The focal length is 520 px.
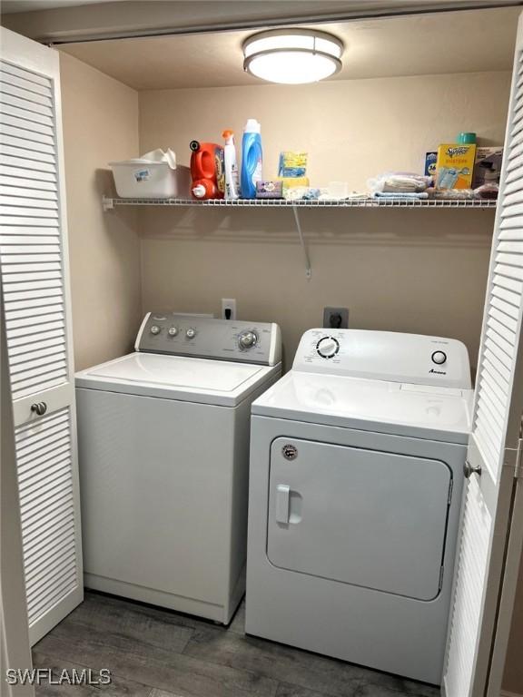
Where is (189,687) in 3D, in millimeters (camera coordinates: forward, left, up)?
(1776, 246, -1156)

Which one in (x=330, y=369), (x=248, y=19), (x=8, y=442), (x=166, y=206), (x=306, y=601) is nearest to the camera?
(x=8, y=442)

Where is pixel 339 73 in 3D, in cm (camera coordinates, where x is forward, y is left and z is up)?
(213, -32, 112)

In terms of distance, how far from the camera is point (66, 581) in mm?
2039

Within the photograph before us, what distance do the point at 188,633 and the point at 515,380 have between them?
1.60 m

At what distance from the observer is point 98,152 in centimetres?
225

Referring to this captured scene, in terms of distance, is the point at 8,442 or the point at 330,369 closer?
the point at 8,442

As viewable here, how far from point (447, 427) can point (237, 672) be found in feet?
3.73

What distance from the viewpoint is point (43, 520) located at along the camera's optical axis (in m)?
1.88

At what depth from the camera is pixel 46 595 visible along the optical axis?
1.93 m

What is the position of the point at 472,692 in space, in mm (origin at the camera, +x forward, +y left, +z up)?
(1264, -512, -836)

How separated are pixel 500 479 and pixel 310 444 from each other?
680 mm

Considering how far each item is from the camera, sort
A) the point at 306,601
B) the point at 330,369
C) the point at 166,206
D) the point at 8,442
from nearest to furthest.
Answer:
the point at 8,442, the point at 306,601, the point at 330,369, the point at 166,206

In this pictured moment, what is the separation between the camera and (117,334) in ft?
8.21

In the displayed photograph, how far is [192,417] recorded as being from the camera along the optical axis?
188cm

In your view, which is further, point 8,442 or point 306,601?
point 306,601

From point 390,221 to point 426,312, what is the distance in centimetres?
43

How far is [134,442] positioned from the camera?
6.51 ft

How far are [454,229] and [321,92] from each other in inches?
32.4

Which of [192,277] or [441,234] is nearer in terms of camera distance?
[441,234]

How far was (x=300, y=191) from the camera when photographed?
2.11m

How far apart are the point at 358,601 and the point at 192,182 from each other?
1760mm

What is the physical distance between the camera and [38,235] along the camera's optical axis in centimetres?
174
